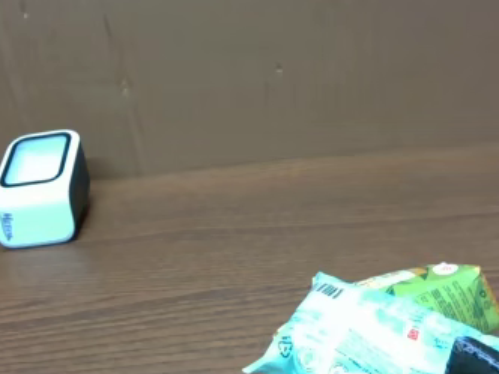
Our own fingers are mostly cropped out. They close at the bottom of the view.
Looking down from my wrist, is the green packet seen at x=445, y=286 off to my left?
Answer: No.
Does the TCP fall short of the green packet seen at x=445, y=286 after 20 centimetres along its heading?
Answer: No.
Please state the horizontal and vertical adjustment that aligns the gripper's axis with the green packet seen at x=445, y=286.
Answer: Right 14.4 centimetres / down 10.7 centimetres.
